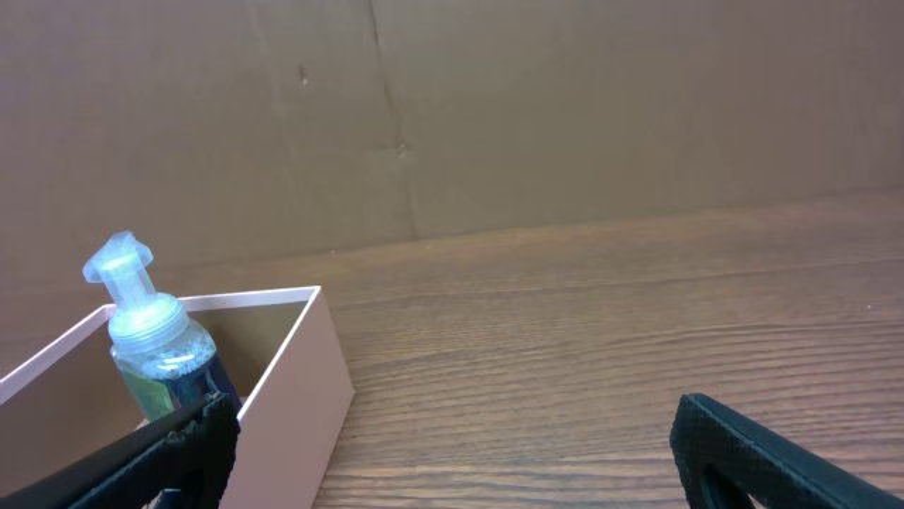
> How far does the arm still need to advance before the fingertips are even with the box at pixel (67, 405)?
17.5 cm
> Quick one: lateral offset from the jaws to the box at pixel (67, 405)?
left 27.3 cm
